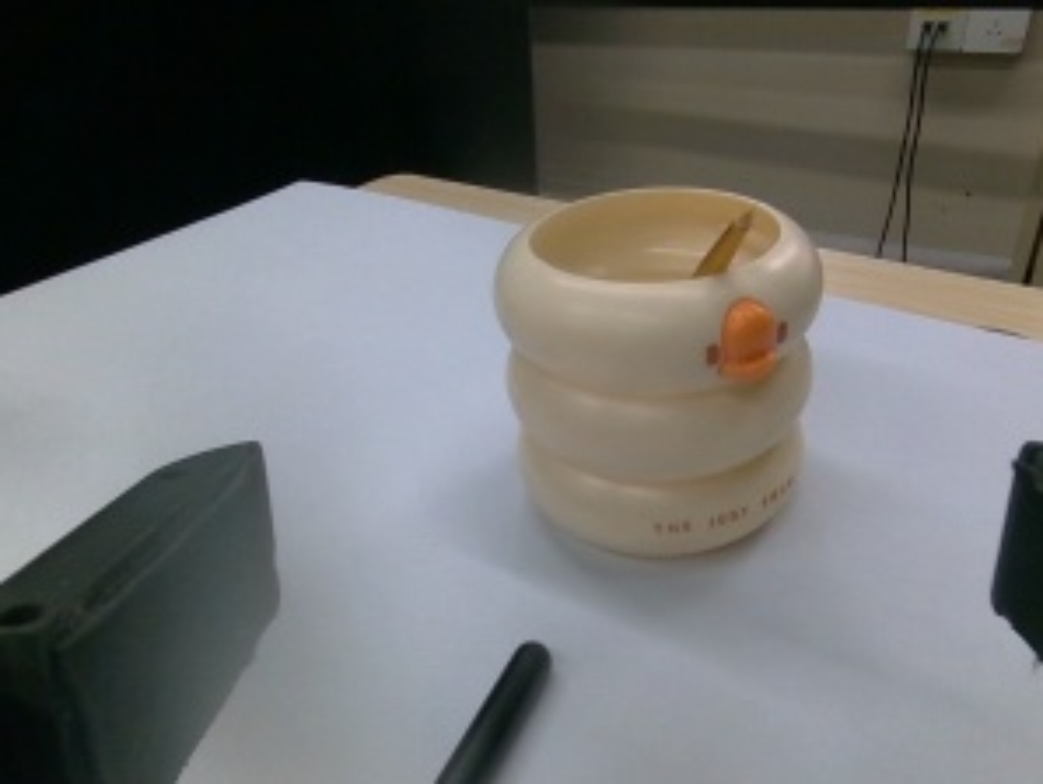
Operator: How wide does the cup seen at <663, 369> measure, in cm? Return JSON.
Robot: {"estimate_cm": 9.5}
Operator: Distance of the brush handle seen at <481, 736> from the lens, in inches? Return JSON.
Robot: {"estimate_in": 7.8}
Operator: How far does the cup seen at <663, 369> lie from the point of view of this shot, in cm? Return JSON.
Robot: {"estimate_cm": 20.6}
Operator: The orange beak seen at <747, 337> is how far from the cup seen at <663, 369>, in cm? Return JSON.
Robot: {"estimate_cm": 2.4}
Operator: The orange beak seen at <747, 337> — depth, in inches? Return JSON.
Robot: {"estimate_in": 8.0}
